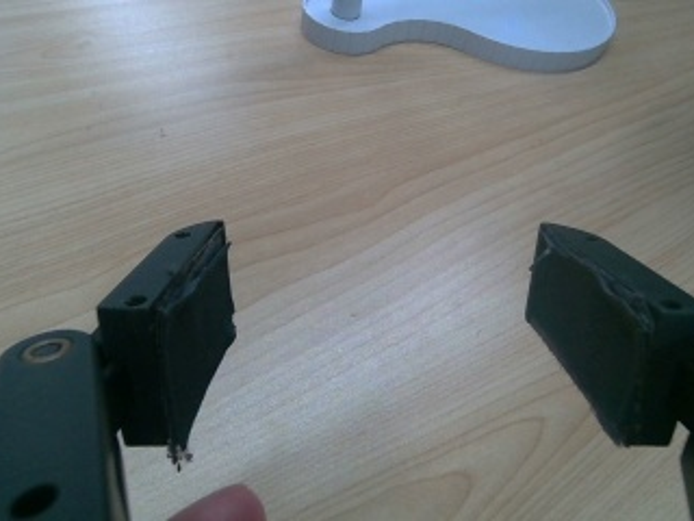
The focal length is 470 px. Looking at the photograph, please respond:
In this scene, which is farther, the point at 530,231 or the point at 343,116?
the point at 343,116

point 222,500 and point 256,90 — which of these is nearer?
point 222,500

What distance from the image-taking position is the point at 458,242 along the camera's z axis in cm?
22.9

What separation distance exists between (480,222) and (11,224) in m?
0.21

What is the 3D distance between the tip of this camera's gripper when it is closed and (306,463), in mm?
96

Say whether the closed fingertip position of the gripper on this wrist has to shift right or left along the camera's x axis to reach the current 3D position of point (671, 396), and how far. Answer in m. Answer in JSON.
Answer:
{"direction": "right", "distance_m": 0.045}

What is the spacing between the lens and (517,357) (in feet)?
0.65

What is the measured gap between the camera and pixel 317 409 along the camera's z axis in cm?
17.5

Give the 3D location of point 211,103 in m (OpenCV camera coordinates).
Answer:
(-0.075, -0.087, 0.260)

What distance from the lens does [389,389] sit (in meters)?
0.18

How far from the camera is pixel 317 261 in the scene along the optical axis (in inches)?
8.34

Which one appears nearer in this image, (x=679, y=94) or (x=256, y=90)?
(x=256, y=90)

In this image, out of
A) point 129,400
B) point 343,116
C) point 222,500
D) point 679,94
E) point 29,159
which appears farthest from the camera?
point 679,94

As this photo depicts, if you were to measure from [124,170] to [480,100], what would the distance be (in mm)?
212

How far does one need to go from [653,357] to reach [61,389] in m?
0.09

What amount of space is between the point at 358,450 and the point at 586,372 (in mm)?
104

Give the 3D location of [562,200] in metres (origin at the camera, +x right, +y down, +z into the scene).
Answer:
(0.118, -0.033, 0.256)

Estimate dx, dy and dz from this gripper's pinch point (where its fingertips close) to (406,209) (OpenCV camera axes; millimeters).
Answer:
(24, -21, 129)

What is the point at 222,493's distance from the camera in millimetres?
151

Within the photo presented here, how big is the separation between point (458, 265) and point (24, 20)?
28.8 centimetres

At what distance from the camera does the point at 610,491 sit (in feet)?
0.57

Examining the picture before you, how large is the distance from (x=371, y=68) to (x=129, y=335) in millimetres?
267

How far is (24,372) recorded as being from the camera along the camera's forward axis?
0.07m

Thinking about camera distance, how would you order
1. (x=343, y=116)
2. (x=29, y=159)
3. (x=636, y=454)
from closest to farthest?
(x=636, y=454) → (x=29, y=159) → (x=343, y=116)

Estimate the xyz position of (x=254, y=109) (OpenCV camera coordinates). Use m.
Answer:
(-0.051, -0.084, 0.263)

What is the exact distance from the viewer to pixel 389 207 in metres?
0.24

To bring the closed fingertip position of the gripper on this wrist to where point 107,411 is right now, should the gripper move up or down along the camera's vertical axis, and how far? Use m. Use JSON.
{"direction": "down", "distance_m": 0.026}
